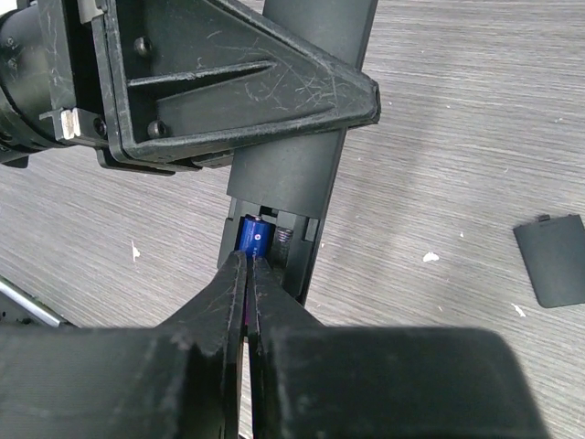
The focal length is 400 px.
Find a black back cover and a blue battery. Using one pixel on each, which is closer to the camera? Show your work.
Black back cover: pixel (561, 259), depth ≈ 25.5 cm
Blue battery: pixel (253, 236), depth ≈ 14.3 cm
Comparison: 14.3 < 25.5
Closer: blue battery
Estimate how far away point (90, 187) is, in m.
0.456
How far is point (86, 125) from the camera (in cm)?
12.7
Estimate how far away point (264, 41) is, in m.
0.131
